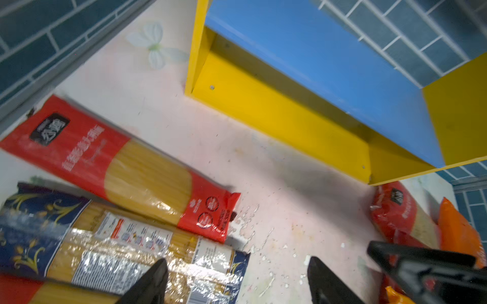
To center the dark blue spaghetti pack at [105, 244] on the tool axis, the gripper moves 14.7 cm left and 7.3 cm down.
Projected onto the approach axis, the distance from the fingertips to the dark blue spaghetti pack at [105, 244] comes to 7.6 cm.
